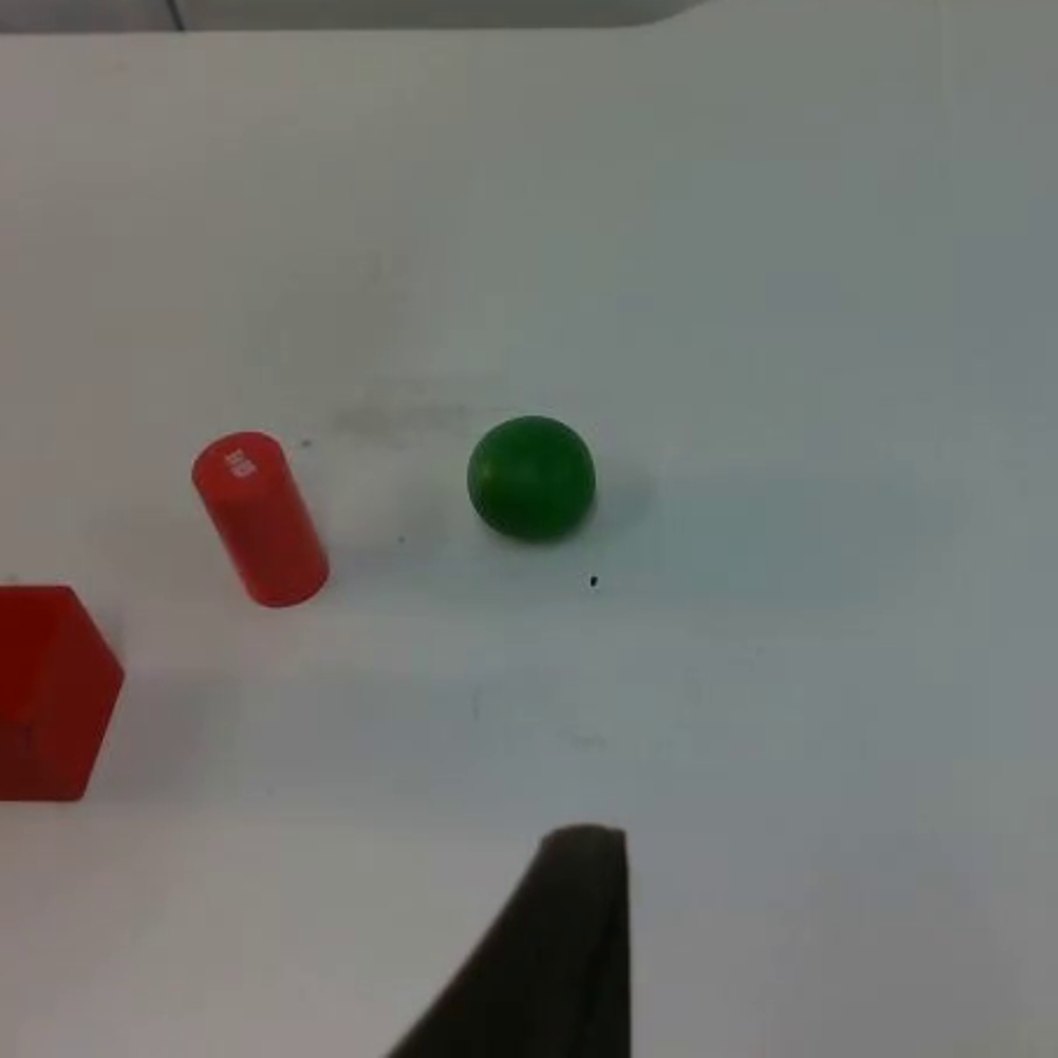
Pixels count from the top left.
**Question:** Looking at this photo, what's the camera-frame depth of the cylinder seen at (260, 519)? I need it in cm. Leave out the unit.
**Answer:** 45.0

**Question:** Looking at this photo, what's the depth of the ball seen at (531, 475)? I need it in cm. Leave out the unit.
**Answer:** 47.4

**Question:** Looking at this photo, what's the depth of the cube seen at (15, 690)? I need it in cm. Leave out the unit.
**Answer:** 40.9

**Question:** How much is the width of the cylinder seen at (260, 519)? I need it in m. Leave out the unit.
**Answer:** 0.028

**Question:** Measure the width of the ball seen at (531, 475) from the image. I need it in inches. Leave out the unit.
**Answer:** 1.7

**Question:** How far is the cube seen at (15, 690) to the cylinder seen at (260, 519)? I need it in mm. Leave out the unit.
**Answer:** 86

